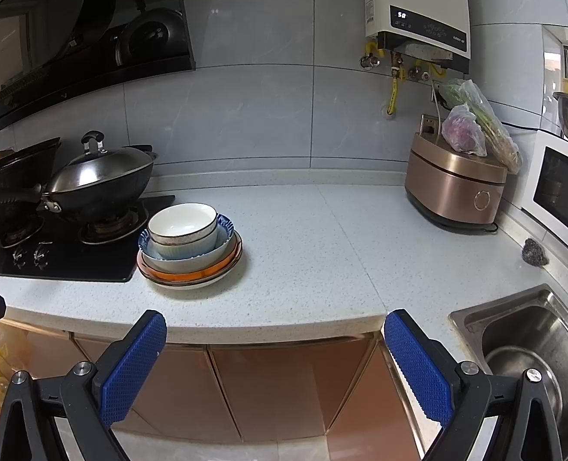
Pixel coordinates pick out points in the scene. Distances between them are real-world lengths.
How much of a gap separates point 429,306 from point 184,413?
0.677m

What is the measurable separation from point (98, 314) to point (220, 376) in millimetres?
268

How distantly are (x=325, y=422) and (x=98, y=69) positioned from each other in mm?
1321

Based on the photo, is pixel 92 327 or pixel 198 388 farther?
pixel 198 388

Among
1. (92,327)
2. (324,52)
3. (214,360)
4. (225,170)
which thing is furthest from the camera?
(225,170)

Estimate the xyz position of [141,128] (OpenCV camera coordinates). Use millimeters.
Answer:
(-462, -338, 741)

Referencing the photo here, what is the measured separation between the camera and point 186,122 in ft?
2.489

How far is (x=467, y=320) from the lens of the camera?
366 mm

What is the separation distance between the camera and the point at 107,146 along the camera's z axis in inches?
29.40

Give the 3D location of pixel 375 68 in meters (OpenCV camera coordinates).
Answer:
(0.300, -0.528, 0.721)

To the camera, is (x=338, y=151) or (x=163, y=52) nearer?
(x=163, y=52)

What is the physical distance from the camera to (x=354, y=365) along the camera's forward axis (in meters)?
0.500

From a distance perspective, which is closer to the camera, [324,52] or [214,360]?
[214,360]

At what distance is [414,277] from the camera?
1.554ft

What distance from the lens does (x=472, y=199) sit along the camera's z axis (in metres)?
0.561

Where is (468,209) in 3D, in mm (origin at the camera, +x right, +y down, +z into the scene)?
(483, -56, 578)

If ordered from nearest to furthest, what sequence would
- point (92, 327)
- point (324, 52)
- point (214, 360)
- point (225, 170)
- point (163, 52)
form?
point (92, 327)
point (214, 360)
point (163, 52)
point (324, 52)
point (225, 170)

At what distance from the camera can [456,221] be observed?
0.609 metres

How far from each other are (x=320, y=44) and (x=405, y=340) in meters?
0.854

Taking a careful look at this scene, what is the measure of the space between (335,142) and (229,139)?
0.347 meters

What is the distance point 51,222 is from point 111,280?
0.486 m

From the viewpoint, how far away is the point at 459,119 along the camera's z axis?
1.738 feet

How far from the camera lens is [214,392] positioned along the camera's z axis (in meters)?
0.510
